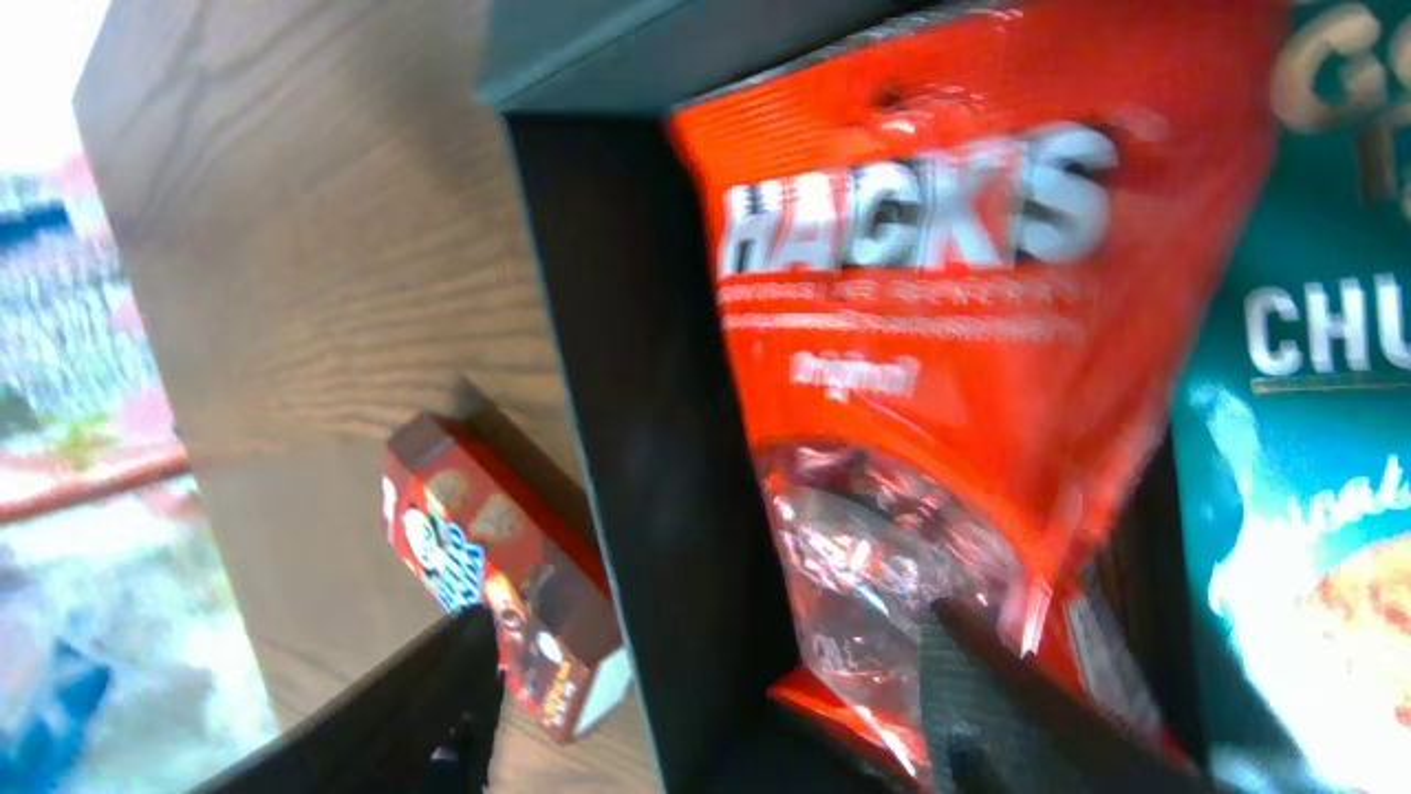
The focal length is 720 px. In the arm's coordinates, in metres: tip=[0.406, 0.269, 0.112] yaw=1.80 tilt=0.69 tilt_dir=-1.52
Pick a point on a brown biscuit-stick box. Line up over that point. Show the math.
Brown biscuit-stick box: at (492, 552)
Where the gripper would land: (938, 465)
Error right in the image ~ -0.175 m
Error up in the image ~ -0.087 m
Image right, in the arm's axes = (cos(yaw), sin(yaw)) = (cos(1.80), sin(1.80)) = (-0.227, 0.974)
Image up, in the arm's axes = (-sin(yaw), cos(yaw)) = (-0.974, -0.227)
Move = error right * image right + error up * image up = -0.175 * (-0.227, 0.974) + (-0.087) * (-0.974, -0.227) = (0.124, -0.151) m
New position = tip + move = (0.406, 0.269) + (0.124, -0.151) = (0.530, 0.118) m
Length of the move = sqrt(0.124**2 + (-0.151)**2) = 0.195 m
Lined up before moving (within 0.02 m)? 0.195 >= 0.02, so no
